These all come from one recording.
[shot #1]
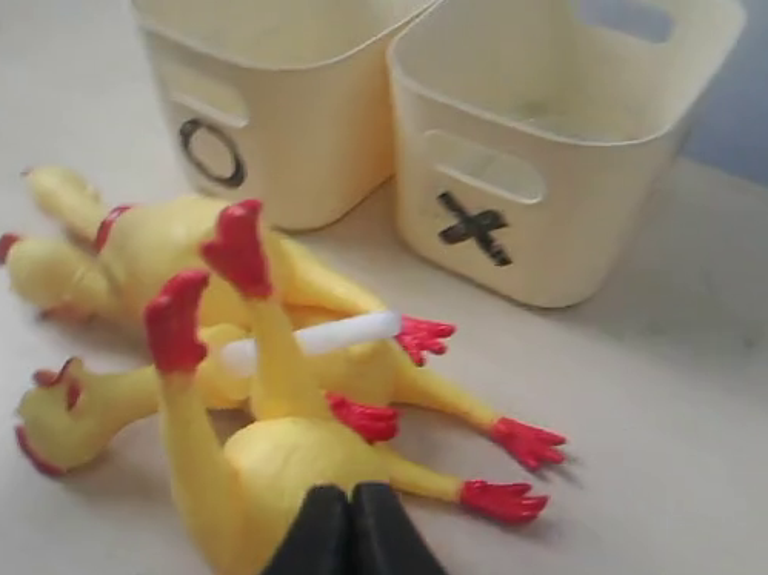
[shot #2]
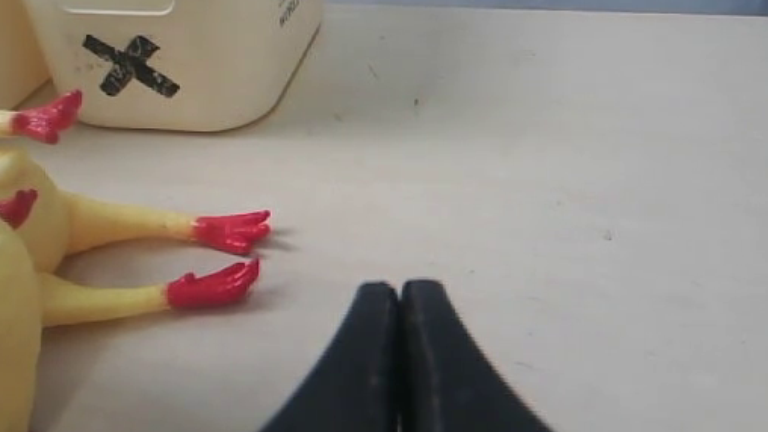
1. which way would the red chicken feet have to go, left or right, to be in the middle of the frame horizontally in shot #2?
right
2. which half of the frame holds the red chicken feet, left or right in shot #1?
right
